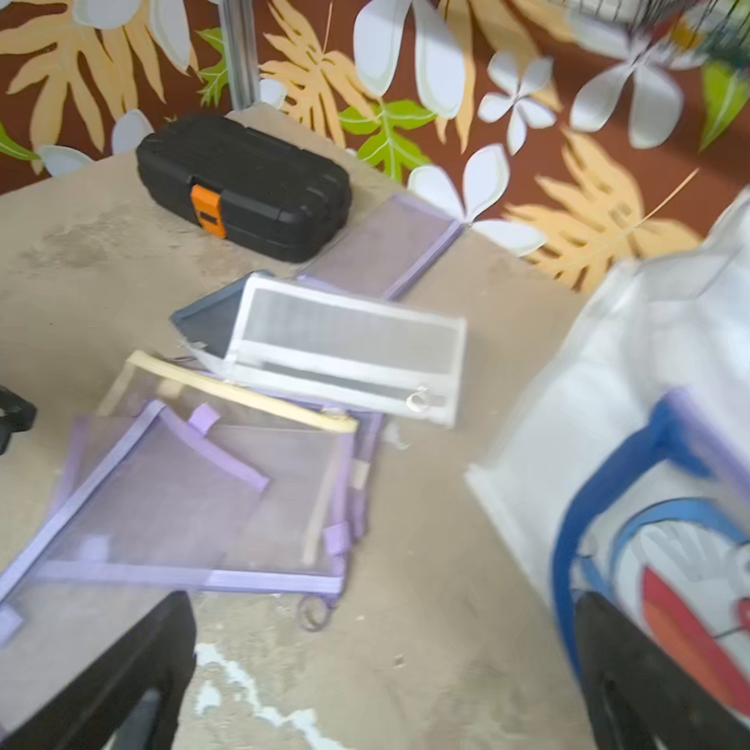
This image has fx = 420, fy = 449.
- Would the case near <247, 185> make it through a 0.3 m-wide passage?
- Yes.
